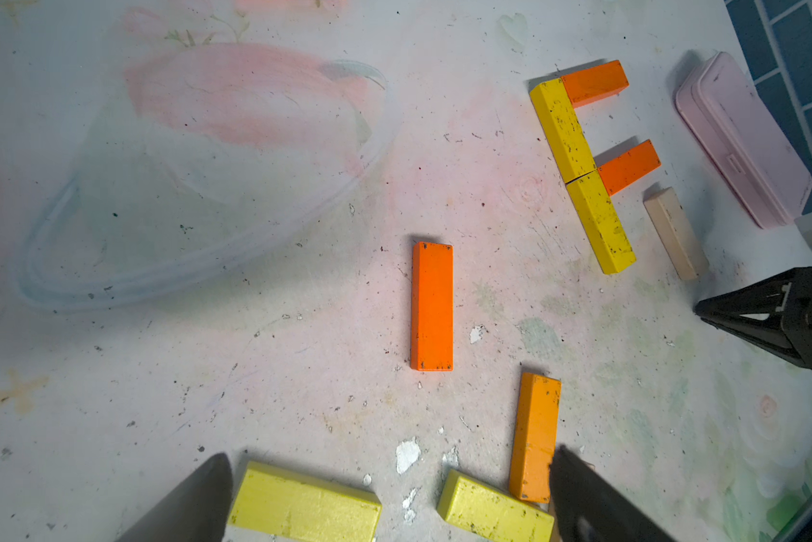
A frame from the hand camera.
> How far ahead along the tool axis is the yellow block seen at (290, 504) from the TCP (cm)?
Approximately 5.2 centimetres.
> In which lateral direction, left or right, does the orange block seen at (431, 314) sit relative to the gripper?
right
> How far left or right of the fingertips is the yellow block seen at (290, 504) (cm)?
From here, 6.1 centimetres to the left.
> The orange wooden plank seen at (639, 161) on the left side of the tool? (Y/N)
N
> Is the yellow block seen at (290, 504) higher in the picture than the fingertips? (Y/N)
N.
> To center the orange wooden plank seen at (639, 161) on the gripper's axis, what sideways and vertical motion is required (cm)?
Move 24.9 centimetres to the right and 3.2 centimetres up.
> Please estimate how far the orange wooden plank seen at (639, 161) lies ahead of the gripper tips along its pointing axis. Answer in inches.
Around 10.8 inches forward.
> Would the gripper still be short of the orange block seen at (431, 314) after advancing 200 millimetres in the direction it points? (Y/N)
N
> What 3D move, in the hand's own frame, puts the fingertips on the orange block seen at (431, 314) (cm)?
In the gripper frame, the offset from the fingertips to the orange block seen at (431, 314) is 2.9 centimetres to the right, 4.7 centimetres down and 13.5 centimetres forward.
